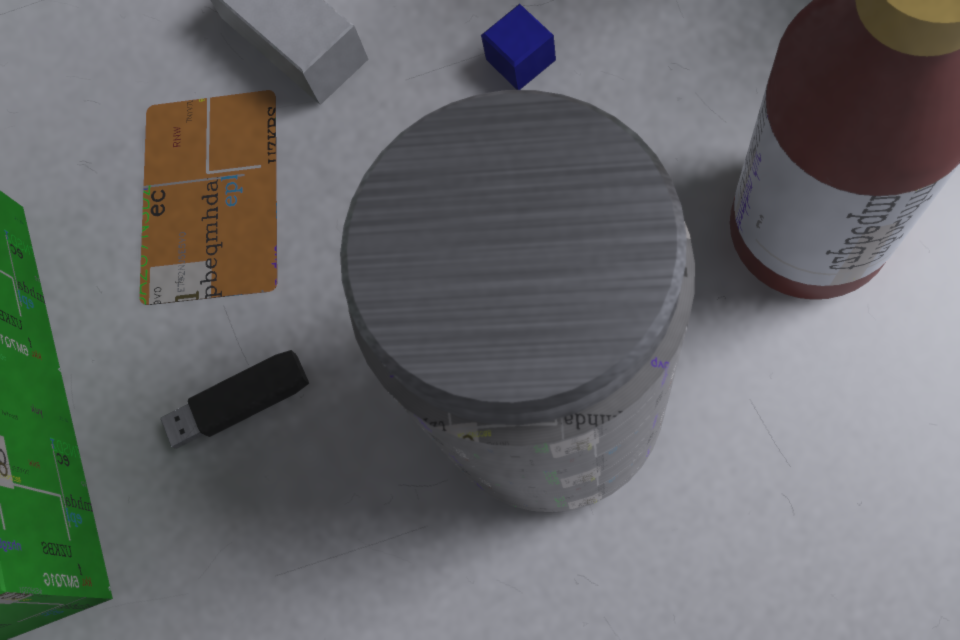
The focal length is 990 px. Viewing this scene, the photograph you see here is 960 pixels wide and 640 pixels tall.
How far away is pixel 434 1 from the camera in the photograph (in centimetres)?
40.3

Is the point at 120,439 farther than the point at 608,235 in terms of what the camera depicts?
Yes

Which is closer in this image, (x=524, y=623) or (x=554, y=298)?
(x=554, y=298)

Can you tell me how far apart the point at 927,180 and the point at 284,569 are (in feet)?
0.78

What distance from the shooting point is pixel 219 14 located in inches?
16.14

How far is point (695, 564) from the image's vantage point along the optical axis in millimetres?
326

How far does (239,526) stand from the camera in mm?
349

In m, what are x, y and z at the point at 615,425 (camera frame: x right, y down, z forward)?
(0.030, 0.023, 0.221)

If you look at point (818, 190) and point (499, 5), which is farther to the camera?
point (499, 5)

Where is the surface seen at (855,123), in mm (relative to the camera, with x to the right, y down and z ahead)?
(93, -48, 245)

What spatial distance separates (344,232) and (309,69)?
18.1 cm

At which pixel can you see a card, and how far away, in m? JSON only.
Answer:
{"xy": [209, 199], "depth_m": 0.388}

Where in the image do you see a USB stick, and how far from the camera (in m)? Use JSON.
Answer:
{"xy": [236, 399], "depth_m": 0.353}

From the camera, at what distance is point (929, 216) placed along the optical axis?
352 mm

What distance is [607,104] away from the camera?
38.0 cm

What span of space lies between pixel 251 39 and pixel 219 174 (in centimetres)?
5.7

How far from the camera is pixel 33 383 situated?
1.145 ft

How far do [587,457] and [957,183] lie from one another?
0.20m

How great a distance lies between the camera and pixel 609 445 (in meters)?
0.24
